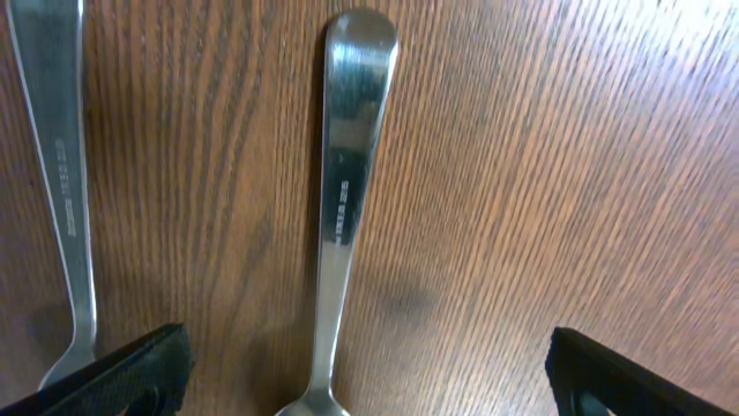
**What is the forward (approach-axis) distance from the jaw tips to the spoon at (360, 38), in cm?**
3.7

